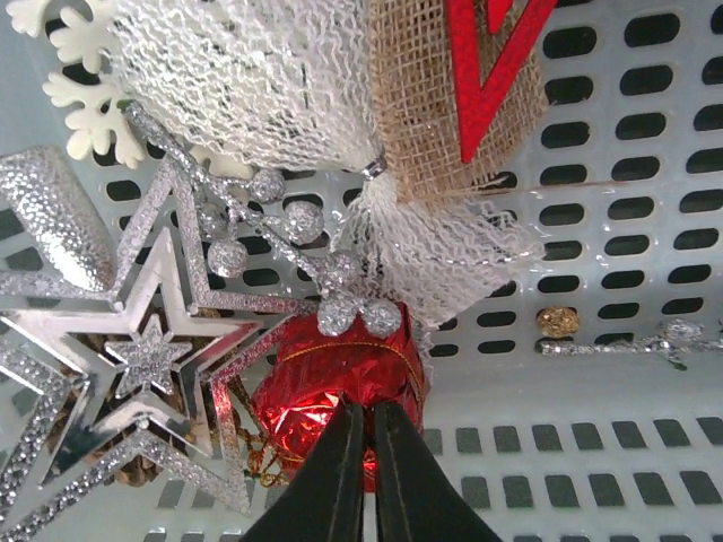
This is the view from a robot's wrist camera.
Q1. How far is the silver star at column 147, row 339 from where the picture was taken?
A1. 0.104 m

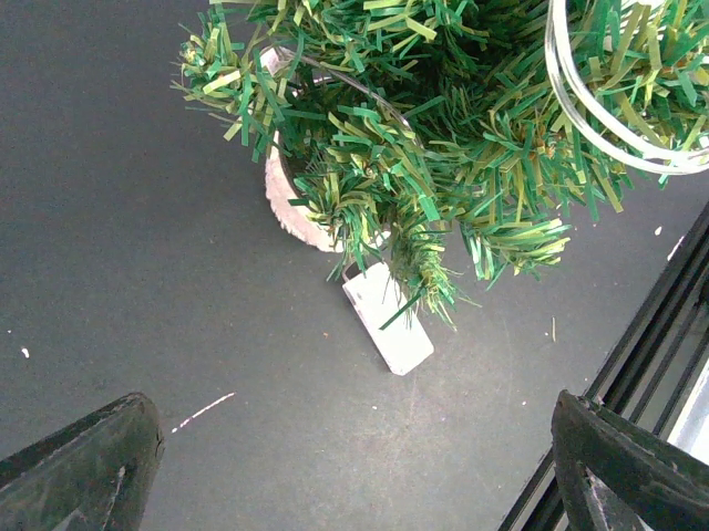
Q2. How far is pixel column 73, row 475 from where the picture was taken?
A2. 0.068 m

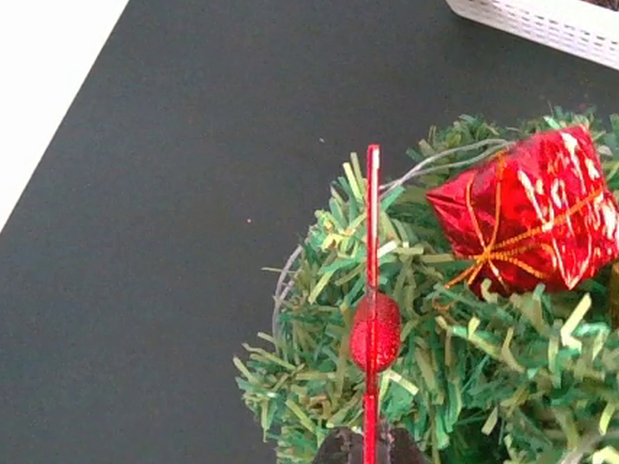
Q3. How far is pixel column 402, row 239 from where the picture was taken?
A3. 0.153 m

